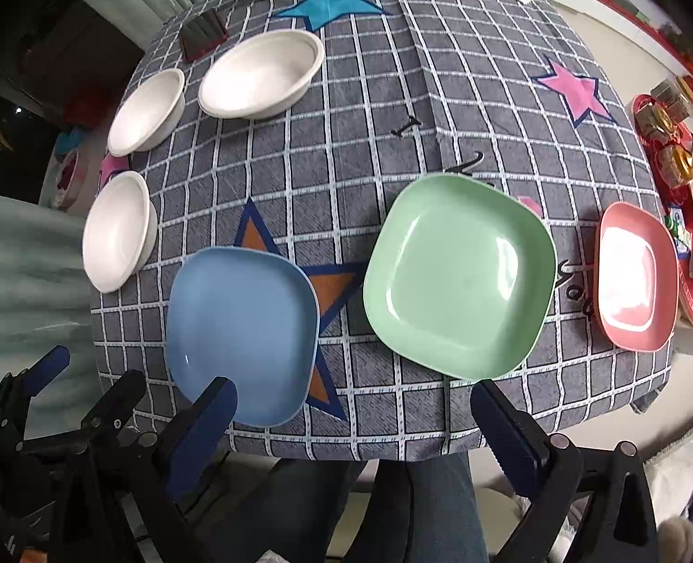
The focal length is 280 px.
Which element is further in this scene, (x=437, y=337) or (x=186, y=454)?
(x=437, y=337)

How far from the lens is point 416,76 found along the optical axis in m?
0.224

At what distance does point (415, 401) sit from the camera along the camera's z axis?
21.8cm

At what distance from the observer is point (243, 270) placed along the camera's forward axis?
0.232 metres

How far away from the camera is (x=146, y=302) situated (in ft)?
0.859

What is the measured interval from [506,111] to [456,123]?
6.4 cm

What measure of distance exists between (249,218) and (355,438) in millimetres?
218

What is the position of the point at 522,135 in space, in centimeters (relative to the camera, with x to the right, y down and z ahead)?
(17.0, -14.5, 21.0)

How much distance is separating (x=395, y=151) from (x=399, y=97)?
0.211ft

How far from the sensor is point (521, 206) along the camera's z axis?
191mm

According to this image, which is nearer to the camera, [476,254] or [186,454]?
[186,454]

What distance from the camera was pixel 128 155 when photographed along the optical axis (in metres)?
0.278

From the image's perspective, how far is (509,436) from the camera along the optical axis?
6.7 centimetres

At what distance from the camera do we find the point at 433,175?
0.198 metres

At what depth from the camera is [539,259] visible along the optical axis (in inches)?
7.74

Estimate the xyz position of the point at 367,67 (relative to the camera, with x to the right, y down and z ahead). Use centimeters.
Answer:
(2.1, -22.3, 23.3)

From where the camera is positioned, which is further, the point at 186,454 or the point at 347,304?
the point at 347,304

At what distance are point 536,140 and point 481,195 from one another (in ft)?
0.356

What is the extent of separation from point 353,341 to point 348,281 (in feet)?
0.161

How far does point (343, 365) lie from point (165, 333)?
193 millimetres

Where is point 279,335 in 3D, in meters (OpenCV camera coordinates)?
(-0.055, 0.043, 0.225)
